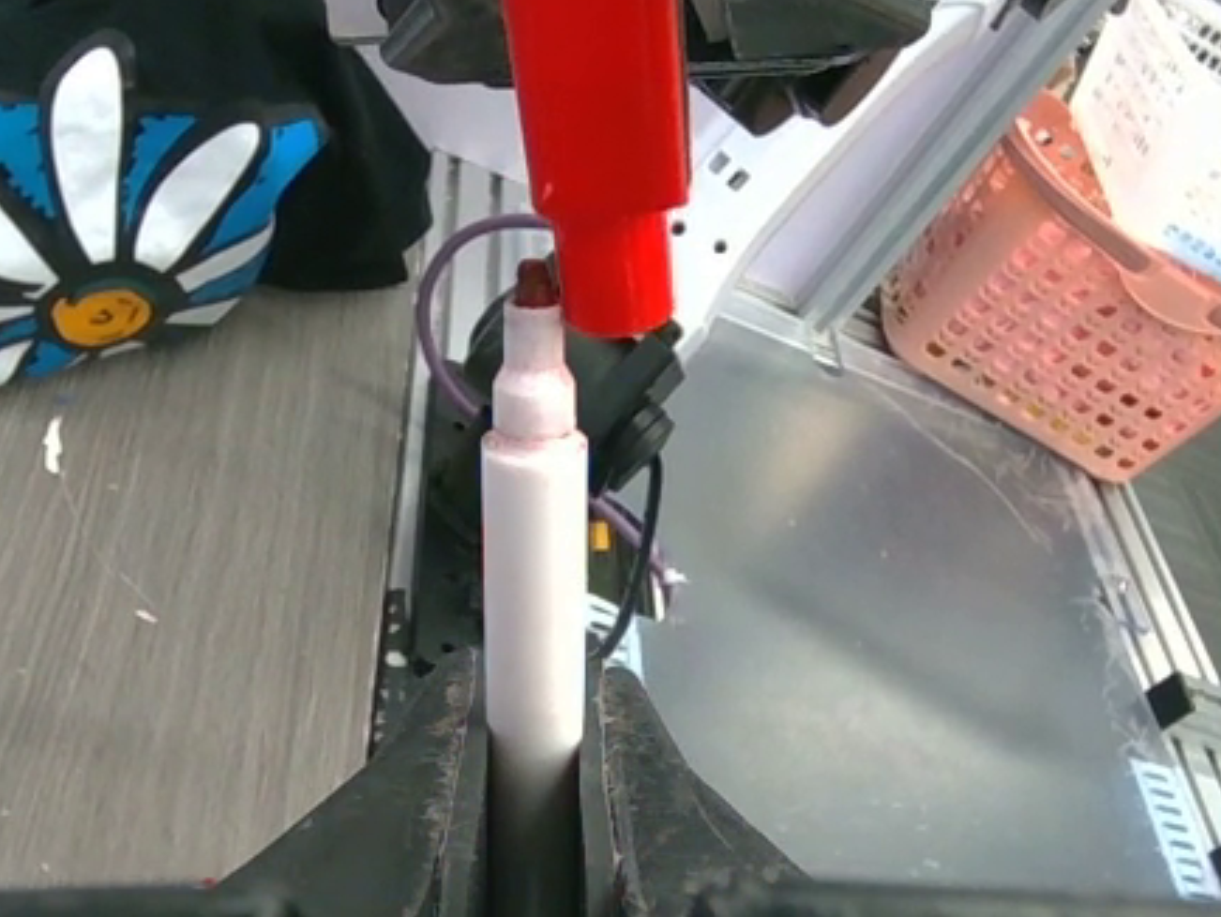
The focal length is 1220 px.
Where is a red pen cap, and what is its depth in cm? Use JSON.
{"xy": [606, 21], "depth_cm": 7.8}
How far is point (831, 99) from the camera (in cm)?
29.0
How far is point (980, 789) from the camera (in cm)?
64.4
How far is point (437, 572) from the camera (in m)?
0.554
